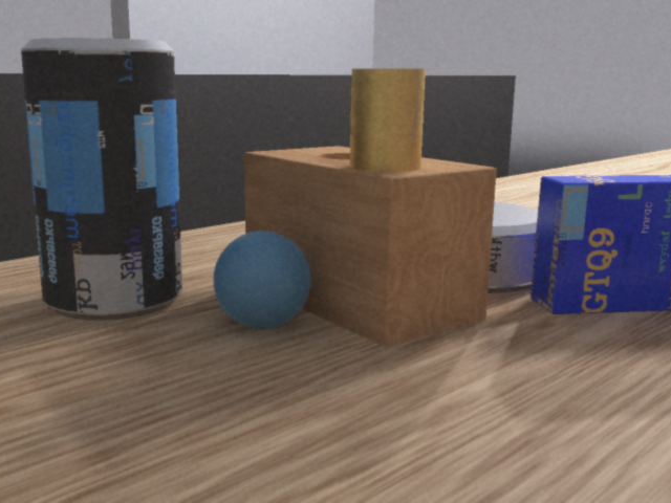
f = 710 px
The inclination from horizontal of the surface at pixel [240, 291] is 89 deg.
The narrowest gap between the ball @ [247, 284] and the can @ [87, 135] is 28 millimetres.
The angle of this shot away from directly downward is 76 deg.
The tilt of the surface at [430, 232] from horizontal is 90 deg.
